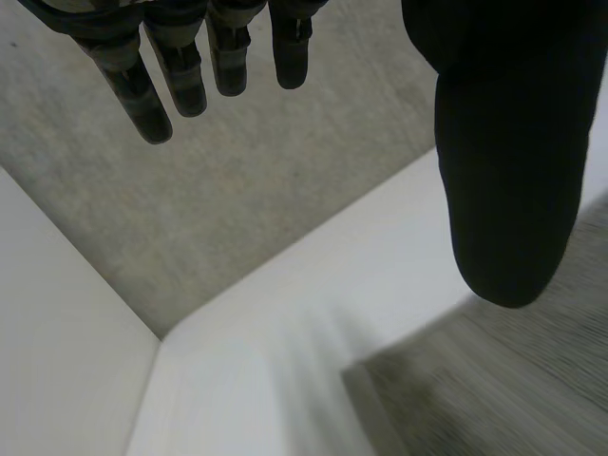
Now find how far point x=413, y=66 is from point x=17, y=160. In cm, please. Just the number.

64.1

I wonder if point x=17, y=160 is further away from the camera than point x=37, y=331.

Yes.

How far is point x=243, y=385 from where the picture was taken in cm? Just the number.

38.7

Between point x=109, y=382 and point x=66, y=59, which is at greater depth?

point x=66, y=59

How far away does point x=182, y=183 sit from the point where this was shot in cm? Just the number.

60.3

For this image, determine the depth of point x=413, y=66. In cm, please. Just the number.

63.1

